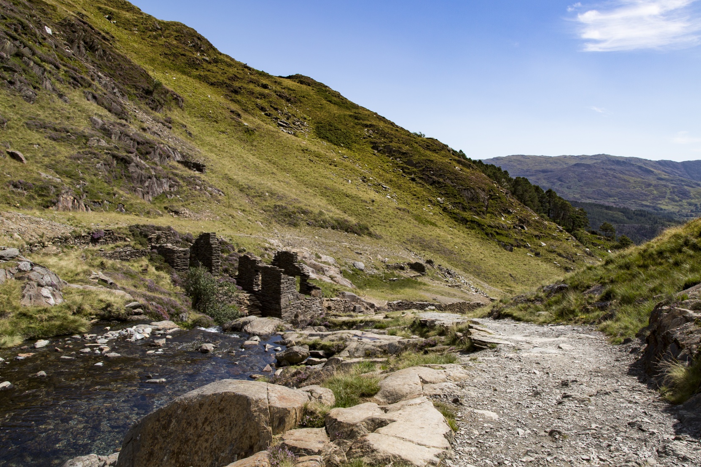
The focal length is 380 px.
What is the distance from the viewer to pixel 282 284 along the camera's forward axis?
83.5 ft

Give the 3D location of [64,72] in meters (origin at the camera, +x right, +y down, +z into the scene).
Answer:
(-34.04, -19.16, 47.29)

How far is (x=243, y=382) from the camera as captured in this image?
300 inches

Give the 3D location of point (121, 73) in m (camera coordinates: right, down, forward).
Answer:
(-37.10, -26.06, 64.10)

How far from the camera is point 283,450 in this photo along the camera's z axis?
6234 millimetres

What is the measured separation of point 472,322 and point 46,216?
27.9 meters

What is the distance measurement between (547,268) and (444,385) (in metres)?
72.7

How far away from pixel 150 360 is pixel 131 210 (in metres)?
25.0

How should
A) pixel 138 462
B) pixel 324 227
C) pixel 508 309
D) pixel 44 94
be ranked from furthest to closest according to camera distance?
1. pixel 324 227
2. pixel 44 94
3. pixel 508 309
4. pixel 138 462

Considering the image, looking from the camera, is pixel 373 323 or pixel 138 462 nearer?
pixel 138 462

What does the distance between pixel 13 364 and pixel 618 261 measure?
24.7 m

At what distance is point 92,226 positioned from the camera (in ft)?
87.8

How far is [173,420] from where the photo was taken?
22.7ft

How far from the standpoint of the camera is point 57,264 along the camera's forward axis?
2140 centimetres

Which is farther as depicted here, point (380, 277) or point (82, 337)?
point (380, 277)

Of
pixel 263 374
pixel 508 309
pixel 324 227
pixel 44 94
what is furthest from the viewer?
pixel 324 227

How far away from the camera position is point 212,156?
61.5 meters

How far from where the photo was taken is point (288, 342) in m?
19.4

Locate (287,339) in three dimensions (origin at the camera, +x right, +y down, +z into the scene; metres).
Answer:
(-3.27, 5.57, 19.99)

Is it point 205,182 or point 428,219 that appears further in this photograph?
point 428,219

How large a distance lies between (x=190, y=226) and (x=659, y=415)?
35331mm

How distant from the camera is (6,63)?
3983 centimetres

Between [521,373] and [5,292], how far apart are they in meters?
20.7
